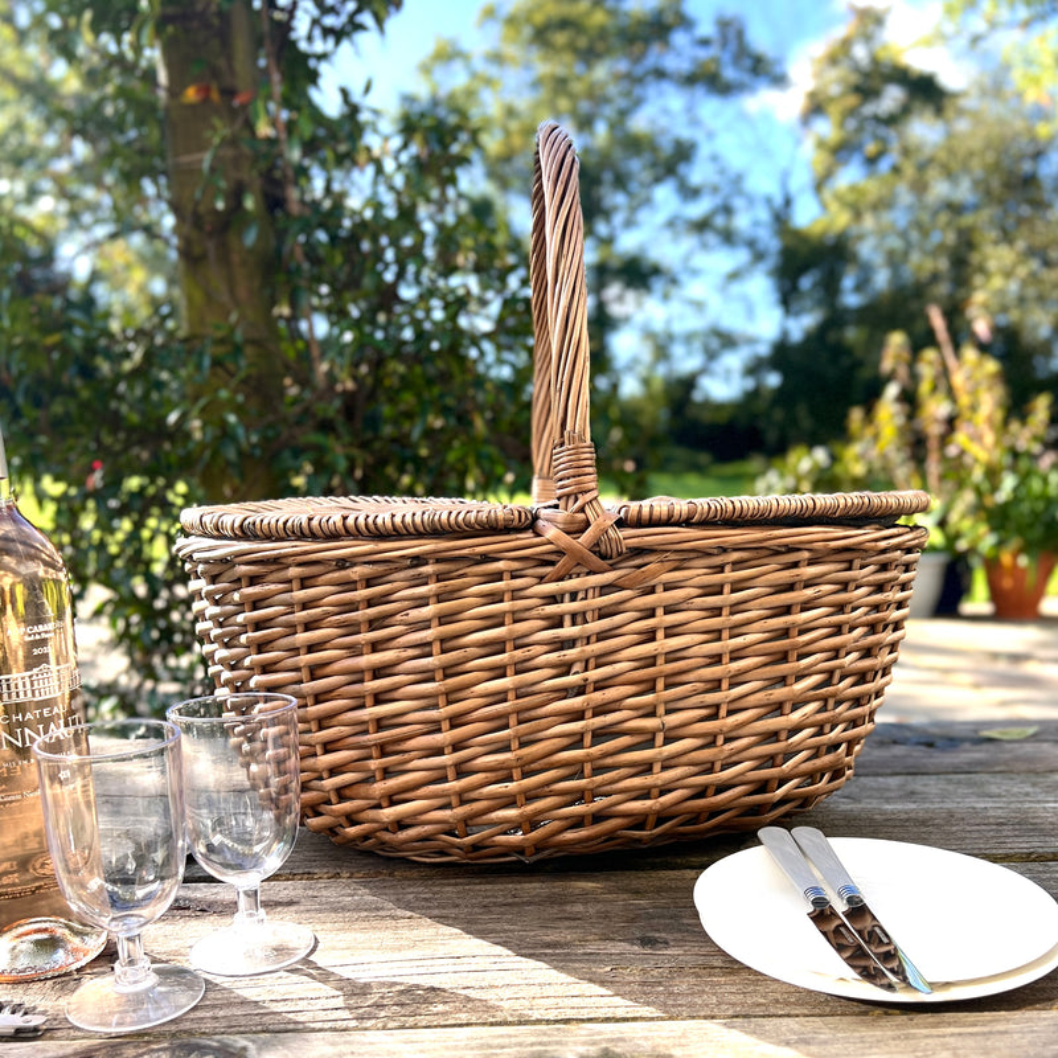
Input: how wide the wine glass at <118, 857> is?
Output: My estimate is 0.062 m.
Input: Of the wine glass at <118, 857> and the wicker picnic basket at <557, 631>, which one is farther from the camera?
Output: It's the wicker picnic basket.
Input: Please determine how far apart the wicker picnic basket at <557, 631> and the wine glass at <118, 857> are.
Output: About 0.253 m apart.
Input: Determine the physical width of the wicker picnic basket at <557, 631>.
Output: I'd say 0.404 m.
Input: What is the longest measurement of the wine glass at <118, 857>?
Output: 0.144 m.
